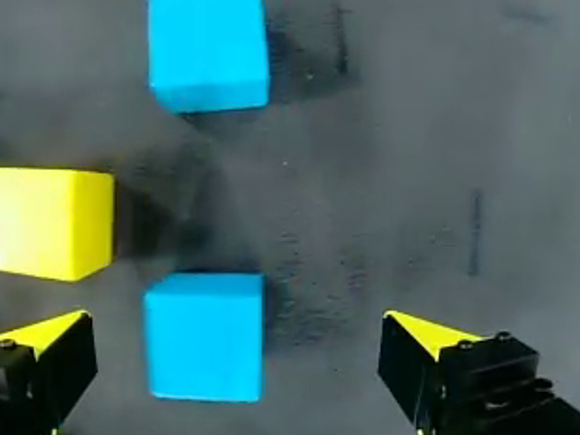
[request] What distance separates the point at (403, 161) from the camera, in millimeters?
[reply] roughly 128 millimeters
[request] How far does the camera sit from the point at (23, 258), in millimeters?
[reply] roughly 90 millimeters
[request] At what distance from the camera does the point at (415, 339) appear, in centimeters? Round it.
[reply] roughly 9 centimeters
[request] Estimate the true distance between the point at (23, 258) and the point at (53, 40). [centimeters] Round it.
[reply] roughly 8 centimeters
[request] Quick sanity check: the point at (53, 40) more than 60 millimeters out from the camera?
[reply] yes
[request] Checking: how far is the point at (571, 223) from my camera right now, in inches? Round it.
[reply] roughly 5 inches
